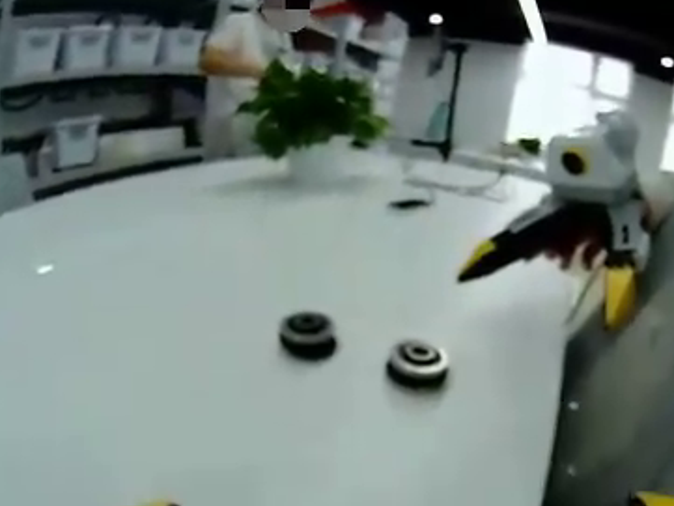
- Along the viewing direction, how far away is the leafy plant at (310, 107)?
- I'd estimate 85.4cm.
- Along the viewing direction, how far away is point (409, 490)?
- I'd estimate 17.2cm.
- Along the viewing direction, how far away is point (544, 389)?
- I'd estimate 25.3cm.
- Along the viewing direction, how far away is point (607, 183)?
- I'd estimate 26.7cm.
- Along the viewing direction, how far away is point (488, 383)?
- I'd estimate 25.9cm.
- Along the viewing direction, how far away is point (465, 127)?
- I'd estimate 493.4cm.
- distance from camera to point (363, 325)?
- Close to 33.0cm.
